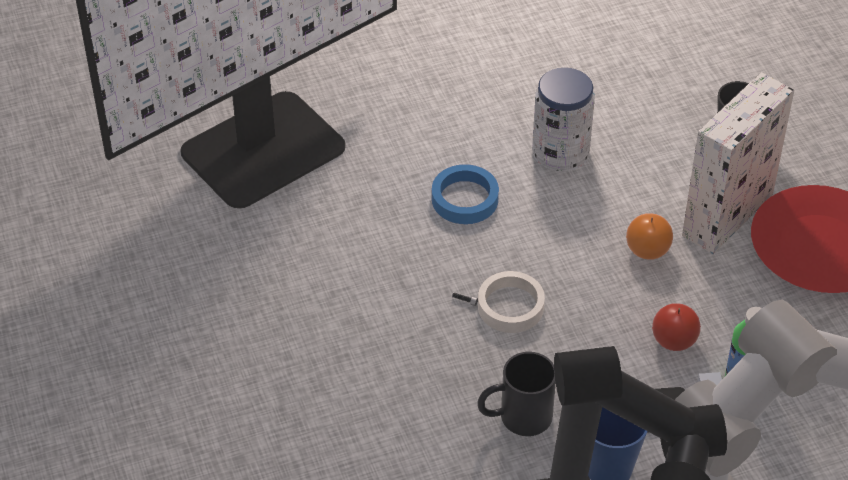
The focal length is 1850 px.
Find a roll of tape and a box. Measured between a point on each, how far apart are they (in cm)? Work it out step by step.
Roll of tape: pixel (465, 212), depth ≈ 277.9 cm
Box: pixel (736, 162), depth ≈ 262.9 cm
Difference across the image ≈ 38.7 cm
Depth difference = 277.9 − 262.9 = 15.0 cm
Distance = √(difference across the image² + depth difference²) = √(38.7² + 15.0²) = 41.5 cm
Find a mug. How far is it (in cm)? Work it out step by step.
Location: (524, 394)
Edge pixels: (505, 425), (546, 357)
Apparent size = √((546 − 505)² + (425 − 357)²) = 79 px
Actual size ≈ 11.2 cm
Depth = focal length × actual size / apparent size = 1850 × 11.2 / 79 = 262.3 cm
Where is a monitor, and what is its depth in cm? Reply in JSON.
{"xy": [208, 65], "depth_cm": 268.8}
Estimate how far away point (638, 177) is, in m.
2.859
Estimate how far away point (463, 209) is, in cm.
278.3
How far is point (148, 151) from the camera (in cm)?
289.8
